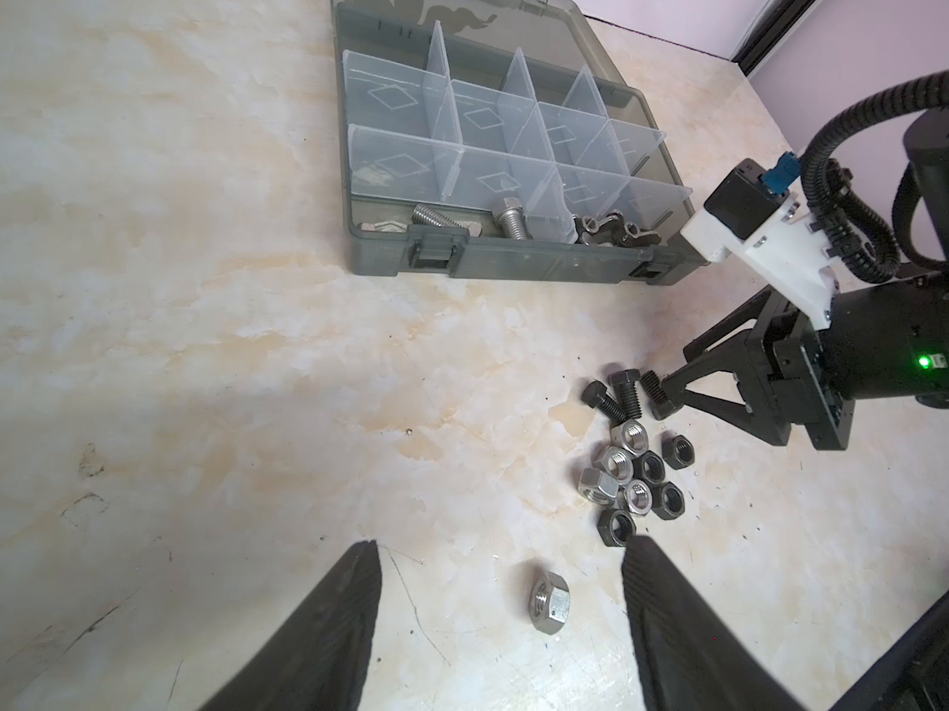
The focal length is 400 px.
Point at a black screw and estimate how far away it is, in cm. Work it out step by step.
Location: (594, 395)
Opposite edges: (586, 386), (622, 421)
Apparent span = √((622 − 586)² + (421 − 386)²) = 50 px
True span ≈ 3.7 cm
Distance = focal length × true span / apparent span = 400 × 3.7 / 50 = 29.6 cm
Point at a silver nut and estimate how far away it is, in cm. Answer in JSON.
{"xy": [550, 600], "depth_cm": 21.1}
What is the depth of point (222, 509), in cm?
19.2
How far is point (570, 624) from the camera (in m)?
0.230
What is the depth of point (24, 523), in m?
0.166
